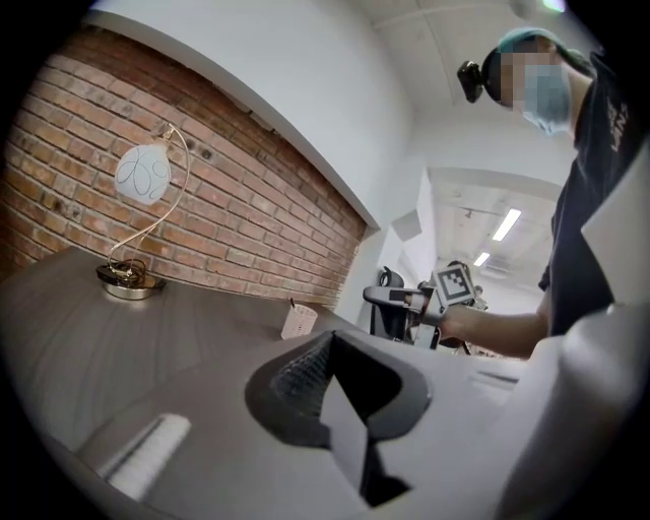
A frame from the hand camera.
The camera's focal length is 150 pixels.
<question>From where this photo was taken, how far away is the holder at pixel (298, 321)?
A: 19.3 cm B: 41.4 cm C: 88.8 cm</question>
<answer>B: 41.4 cm</answer>
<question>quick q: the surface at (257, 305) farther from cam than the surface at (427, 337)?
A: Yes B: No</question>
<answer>A: Yes</answer>
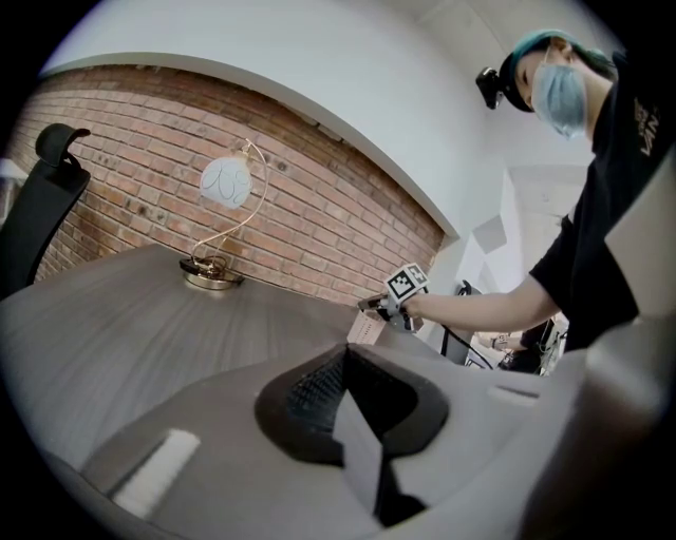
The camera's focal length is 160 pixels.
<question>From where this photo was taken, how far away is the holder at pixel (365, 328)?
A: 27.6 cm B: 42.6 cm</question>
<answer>B: 42.6 cm</answer>
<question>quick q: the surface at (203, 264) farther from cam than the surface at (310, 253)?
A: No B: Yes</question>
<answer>A: No</answer>
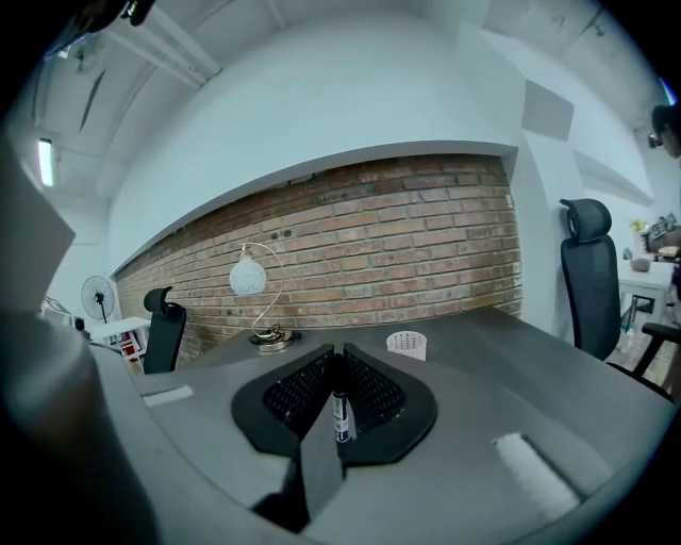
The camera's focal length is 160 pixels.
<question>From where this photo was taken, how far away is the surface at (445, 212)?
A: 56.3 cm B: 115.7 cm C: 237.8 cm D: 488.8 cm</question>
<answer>A: 56.3 cm</answer>
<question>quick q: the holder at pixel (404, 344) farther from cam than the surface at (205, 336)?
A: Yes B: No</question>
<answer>B: No</answer>
